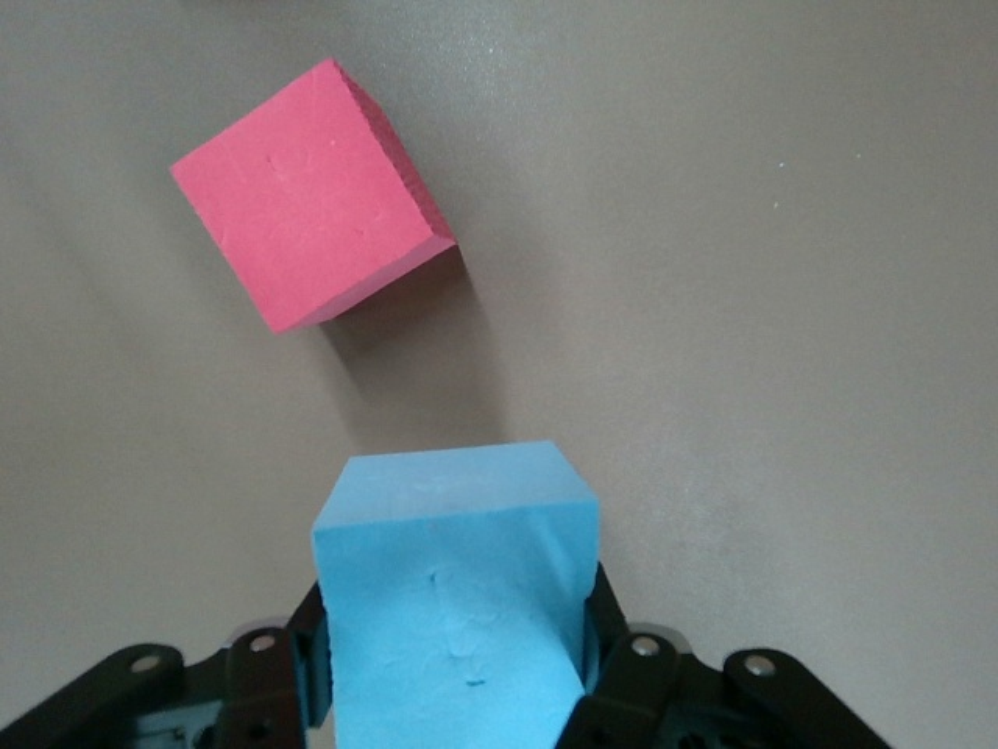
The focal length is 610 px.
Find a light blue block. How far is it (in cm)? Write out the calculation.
Pixel: (456, 554)
Opposite edges: (323, 595), (587, 595)
Size in pixels = 587 - 323 = 264 px
True size ≈ 5.6 cm
Distance = focal length * true size / size in pixels = 610 * 5.6 / 264 = 12.9 cm
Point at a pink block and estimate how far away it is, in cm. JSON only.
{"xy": [309, 195], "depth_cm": 18.5}
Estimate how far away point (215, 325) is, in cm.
25.5
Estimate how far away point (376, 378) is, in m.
0.256
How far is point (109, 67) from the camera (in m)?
0.237
